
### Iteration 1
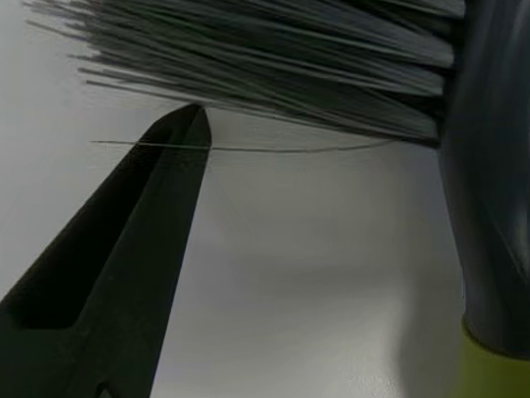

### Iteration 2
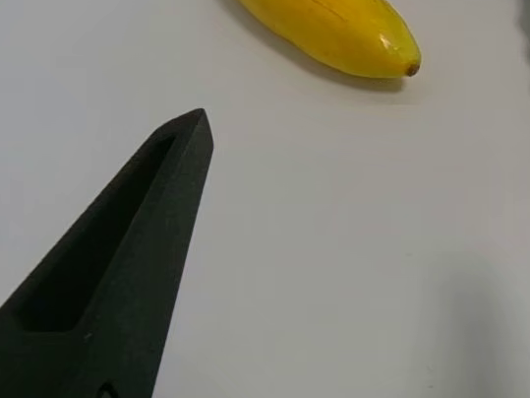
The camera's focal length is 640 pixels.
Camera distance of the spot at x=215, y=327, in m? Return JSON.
{"value_m": 0.198}

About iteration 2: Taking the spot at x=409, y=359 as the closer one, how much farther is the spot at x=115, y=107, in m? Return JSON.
{"value_m": 0.092}

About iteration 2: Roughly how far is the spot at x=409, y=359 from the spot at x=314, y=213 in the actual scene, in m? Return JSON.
{"value_m": 0.061}

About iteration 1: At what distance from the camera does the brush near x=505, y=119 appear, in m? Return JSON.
{"value_m": 0.093}

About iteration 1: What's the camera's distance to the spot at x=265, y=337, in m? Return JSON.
{"value_m": 0.140}

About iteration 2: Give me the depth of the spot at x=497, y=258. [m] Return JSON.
{"value_m": 0.191}

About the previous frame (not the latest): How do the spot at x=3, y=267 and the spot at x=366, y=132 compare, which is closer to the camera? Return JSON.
{"value": "spot at x=366, y=132"}

